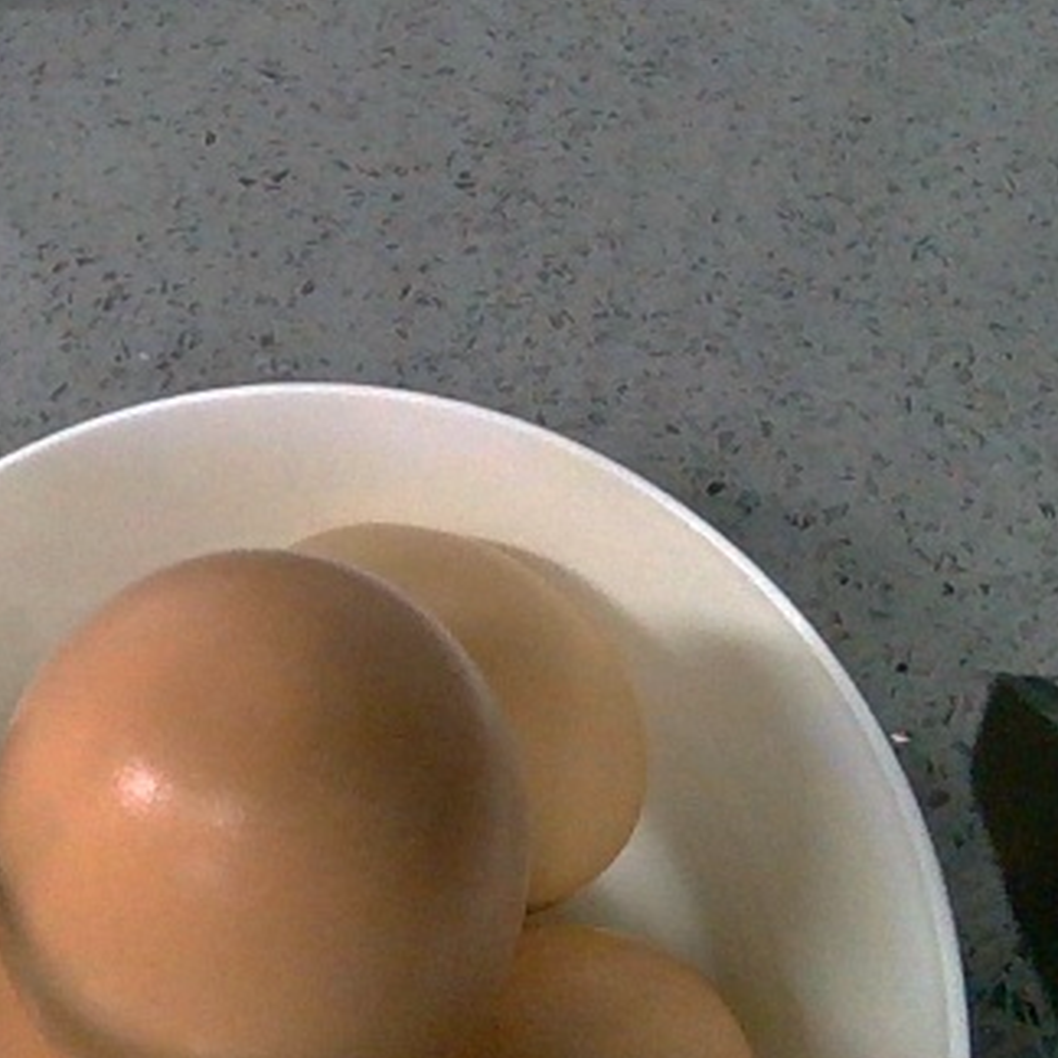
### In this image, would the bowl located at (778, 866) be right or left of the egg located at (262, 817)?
right

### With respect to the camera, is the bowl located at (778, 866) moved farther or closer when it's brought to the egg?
closer

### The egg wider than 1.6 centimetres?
yes

